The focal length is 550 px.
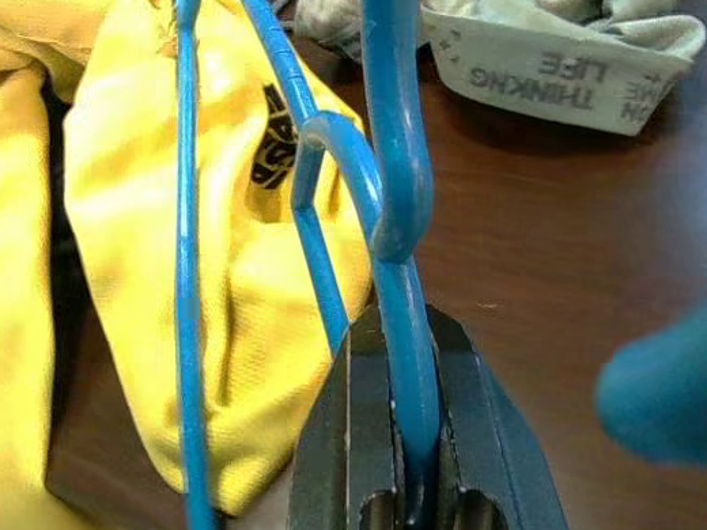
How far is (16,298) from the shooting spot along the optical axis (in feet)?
0.64

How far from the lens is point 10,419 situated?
0.19 m

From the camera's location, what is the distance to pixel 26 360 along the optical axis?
19.3cm

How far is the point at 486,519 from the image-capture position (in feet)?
0.21

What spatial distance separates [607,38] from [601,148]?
0.04 m

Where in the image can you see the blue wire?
(392, 295)

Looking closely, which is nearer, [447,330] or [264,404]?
[447,330]

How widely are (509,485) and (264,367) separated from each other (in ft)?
0.34

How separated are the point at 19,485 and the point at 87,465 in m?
0.02

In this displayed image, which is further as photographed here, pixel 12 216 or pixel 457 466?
pixel 12 216

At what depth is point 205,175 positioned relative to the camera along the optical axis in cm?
17.5

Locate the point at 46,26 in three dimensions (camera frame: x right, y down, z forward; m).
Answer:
(-0.117, -0.091, 0.206)

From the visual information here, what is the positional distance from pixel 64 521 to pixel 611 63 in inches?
9.55

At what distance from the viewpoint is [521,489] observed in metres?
0.07

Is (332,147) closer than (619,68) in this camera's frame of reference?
Yes

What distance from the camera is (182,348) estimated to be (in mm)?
160

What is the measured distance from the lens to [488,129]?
0.729ft

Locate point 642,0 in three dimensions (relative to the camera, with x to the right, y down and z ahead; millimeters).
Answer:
(102, -93, 190)
